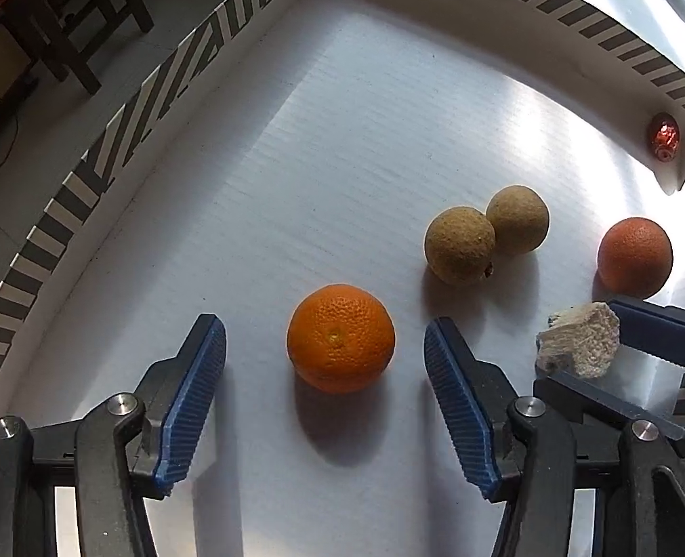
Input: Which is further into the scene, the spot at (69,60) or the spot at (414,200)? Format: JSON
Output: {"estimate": "spot at (69,60)"}
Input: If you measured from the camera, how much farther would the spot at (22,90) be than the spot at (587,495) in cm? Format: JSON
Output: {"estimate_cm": 95.3}
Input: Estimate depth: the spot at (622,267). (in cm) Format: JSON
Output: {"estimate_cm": 12.6}
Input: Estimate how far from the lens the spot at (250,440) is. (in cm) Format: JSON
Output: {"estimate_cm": 12.8}
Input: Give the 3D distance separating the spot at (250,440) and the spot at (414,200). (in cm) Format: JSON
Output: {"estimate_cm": 10.2}
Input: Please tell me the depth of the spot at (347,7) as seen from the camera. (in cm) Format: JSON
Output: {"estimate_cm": 17.1}
